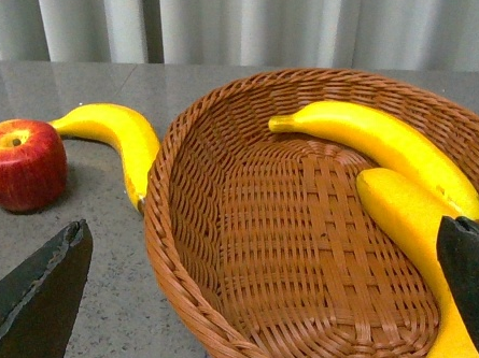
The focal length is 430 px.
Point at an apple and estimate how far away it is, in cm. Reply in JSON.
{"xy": [18, 155], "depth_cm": 32.5}
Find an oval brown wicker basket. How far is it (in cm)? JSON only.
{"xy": [296, 294], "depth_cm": 26.2}
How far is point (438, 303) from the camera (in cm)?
24.5
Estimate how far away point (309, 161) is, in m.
0.388
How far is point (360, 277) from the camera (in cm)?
27.4
